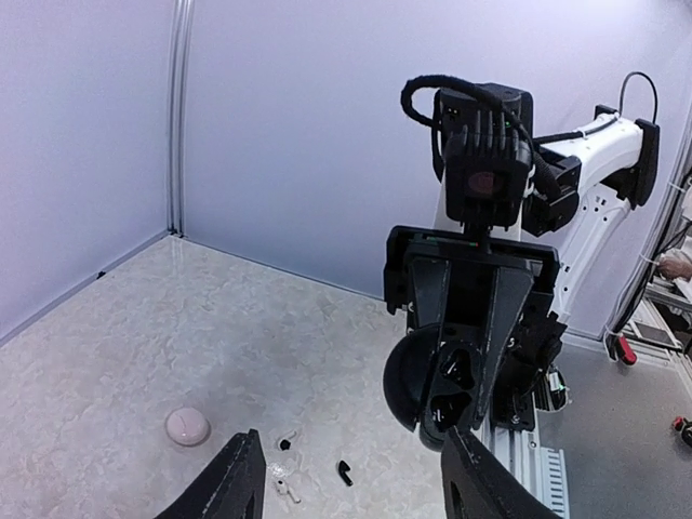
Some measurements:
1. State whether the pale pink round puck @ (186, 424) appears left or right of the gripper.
Left
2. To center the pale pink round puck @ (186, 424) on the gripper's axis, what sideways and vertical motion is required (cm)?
Left by 18.8 centimeters / down by 25.7 centimeters
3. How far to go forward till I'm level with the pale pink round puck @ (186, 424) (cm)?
20.6 centimeters
